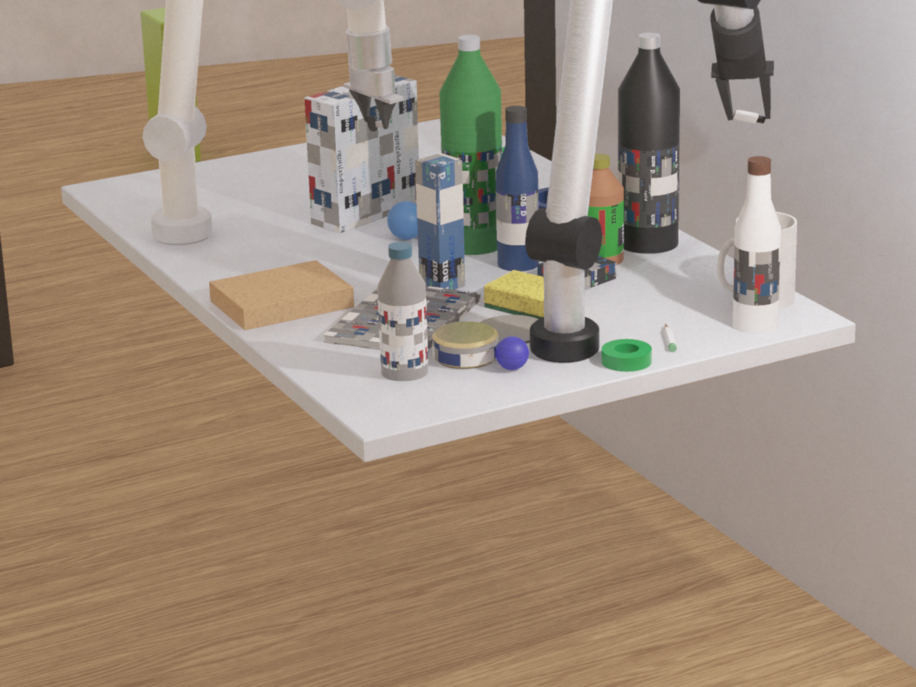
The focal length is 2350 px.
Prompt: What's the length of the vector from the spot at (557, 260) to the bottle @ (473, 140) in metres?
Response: about 0.41 metres

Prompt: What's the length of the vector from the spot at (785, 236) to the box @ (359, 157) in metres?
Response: about 0.69 metres

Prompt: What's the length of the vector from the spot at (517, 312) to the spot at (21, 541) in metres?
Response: about 1.18 metres

